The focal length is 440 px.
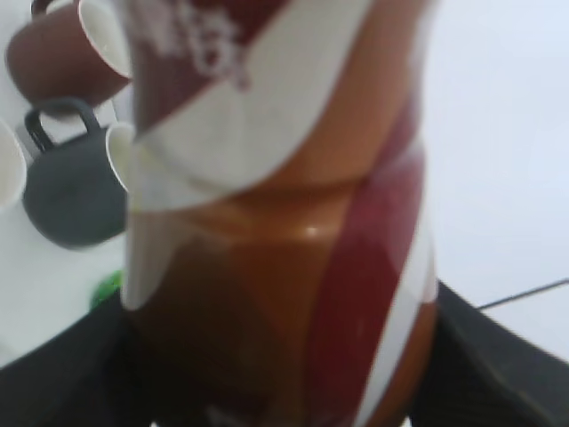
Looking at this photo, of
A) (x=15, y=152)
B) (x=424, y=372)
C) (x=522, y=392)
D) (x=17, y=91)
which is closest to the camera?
(x=522, y=392)

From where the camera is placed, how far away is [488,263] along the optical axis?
477 mm

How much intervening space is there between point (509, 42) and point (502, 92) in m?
0.054

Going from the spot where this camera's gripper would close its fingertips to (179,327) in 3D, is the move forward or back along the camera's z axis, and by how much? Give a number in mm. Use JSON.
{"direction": "back", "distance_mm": 53}

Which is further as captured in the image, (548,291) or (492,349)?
(548,291)

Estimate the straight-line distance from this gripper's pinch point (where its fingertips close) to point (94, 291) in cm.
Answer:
28.8

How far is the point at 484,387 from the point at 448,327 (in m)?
0.017

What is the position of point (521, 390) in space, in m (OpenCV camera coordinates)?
(0.033, 0.027, 0.062)

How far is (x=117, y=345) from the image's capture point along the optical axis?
0.080 m

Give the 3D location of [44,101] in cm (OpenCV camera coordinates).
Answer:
(-21.9, -8.6, 39.9)

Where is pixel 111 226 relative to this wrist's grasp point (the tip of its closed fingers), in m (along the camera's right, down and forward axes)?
(-0.134, -0.003, 0.218)

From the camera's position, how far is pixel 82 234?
1.104 feet

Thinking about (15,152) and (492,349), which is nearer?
(492,349)

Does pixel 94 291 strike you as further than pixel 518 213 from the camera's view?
No

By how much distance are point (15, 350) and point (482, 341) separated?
300 mm

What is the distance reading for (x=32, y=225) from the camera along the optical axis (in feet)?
1.126

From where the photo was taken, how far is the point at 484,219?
18.78 inches

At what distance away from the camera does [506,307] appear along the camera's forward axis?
474 mm

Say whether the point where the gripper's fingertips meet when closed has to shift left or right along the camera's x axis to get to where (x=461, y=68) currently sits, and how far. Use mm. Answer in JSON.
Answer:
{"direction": "right", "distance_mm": 188}

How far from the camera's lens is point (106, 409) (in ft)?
0.245

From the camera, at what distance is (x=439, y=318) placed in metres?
0.085

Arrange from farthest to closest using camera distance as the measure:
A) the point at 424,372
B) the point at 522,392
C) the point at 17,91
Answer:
the point at 17,91, the point at 424,372, the point at 522,392

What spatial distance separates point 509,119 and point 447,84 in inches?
3.04

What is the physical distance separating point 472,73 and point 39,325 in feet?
1.506

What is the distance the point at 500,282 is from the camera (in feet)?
1.564

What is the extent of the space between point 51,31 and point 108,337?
0.397m

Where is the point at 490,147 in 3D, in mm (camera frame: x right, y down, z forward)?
(220, -54, 475)
